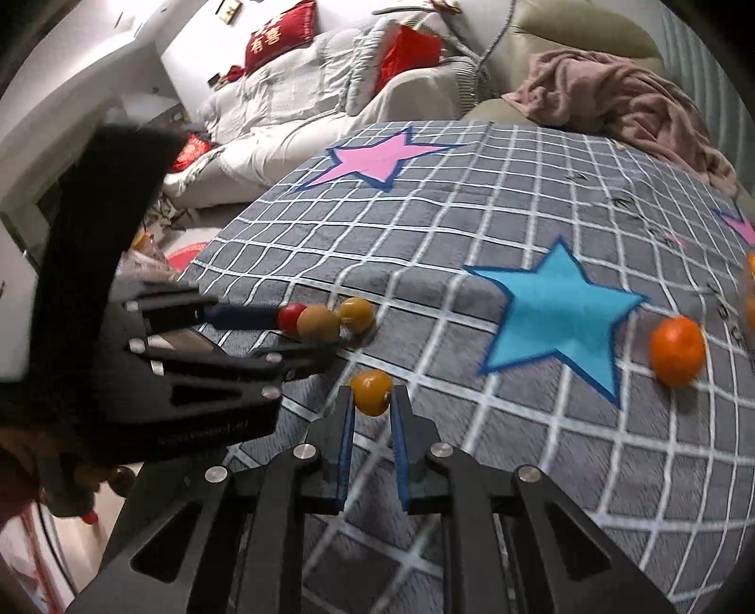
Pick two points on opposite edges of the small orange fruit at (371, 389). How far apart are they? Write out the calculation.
True span ≈ 2.0 cm
Edge pixels: (369, 370), (374, 416)
Span in the image = √((374 - 369)² + (416 - 370)²) = 46 px
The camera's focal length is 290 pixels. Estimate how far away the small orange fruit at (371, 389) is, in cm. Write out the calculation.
Distance from the camera = focal length × true span / span in the image = 290 × 2.0 / 46 = 12.6 cm
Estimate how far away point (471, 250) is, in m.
0.200
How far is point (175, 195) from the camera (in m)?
1.891
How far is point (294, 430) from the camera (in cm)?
15.2
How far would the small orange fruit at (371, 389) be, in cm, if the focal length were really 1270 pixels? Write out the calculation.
Distance from the camera = focal length × true span / span in the image = 1270 × 2.0 / 46 = 55.2 cm
